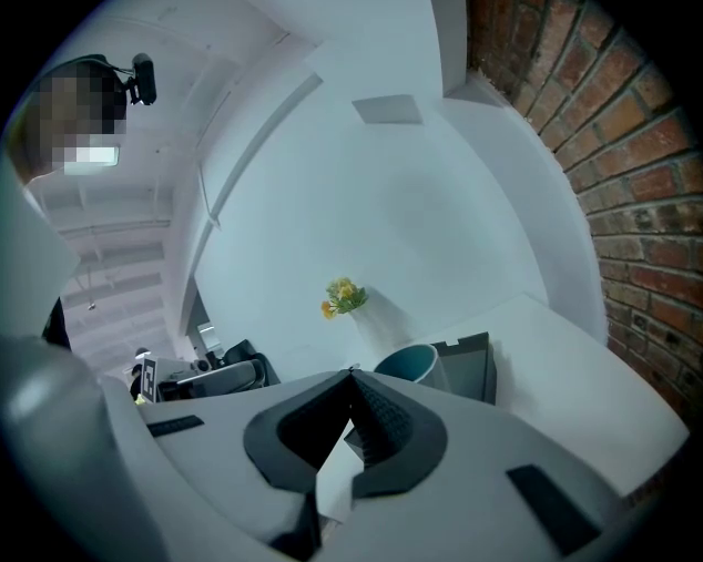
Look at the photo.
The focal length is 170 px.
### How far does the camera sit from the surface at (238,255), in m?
1.020 meters

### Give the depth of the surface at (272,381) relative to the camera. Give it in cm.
113.2 centimeters

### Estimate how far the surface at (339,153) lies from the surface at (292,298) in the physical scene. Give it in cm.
72.9 centimeters

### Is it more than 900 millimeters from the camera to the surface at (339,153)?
no

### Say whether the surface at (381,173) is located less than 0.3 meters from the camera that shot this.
no

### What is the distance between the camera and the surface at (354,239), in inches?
25.6 inches

